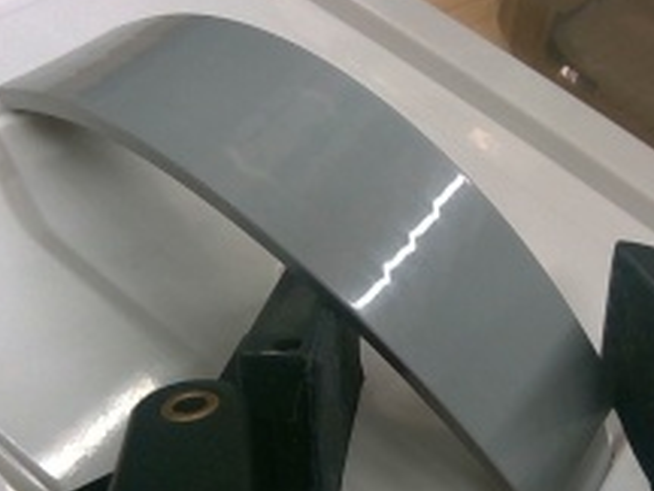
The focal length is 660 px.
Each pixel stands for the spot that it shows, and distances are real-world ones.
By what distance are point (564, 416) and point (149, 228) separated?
0.103 m

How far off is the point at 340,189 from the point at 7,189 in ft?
0.341

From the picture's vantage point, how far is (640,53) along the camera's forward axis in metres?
0.185

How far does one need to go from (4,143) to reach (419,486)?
129 mm

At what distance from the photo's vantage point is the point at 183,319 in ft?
0.469

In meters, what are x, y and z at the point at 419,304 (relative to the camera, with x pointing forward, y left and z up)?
(0.089, -0.013, -0.008)

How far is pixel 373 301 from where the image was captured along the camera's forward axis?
87 mm

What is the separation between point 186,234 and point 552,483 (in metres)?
0.099

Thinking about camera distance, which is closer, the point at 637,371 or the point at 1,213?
the point at 637,371

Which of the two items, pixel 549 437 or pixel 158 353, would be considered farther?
pixel 158 353

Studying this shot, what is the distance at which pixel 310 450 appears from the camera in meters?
0.078

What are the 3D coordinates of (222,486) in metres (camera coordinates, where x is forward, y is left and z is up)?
(0.062, 0.009, -0.022)

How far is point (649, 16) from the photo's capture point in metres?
0.195

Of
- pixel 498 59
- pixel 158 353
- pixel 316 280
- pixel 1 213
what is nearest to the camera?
pixel 316 280

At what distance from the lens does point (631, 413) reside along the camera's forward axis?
0.322 feet

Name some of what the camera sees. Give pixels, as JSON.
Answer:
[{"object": "handle", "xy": [389, 240]}]

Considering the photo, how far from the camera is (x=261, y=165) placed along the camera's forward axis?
9.2 cm

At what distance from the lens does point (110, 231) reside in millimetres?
159
